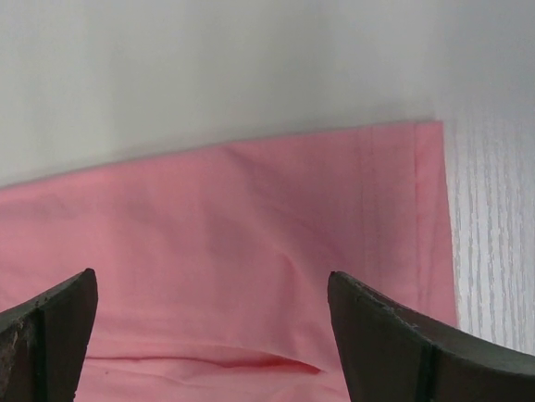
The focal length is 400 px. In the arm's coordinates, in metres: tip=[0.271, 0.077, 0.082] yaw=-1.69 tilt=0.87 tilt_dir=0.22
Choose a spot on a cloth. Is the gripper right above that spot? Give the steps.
Cloth: at (218, 251)
Spot straight below the gripper: (261, 256)
Error right in the image ~ -0.024 m
Error up in the image ~ 0.001 m
Image right, in the arm's axes = (cos(yaw), sin(yaw)) = (cos(-1.69), sin(-1.69)) = (-0.119, -0.993)
Image up, in the arm's axes = (-sin(yaw), cos(yaw)) = (0.993, -0.119)
Move = error right * image right + error up * image up = -0.024 * (-0.119, -0.993) + 0.001 * (0.993, -0.119) = (0.004, 0.024) m
Target = tip + move = (0.271, 0.077) + (0.004, 0.024) = (0.275, 0.101) m
Length of the move = sqrt(0.004**2 + 0.024**2) = 0.024 m
Lined up (within 0.02 m)? 0.024 >= 0.02, so no
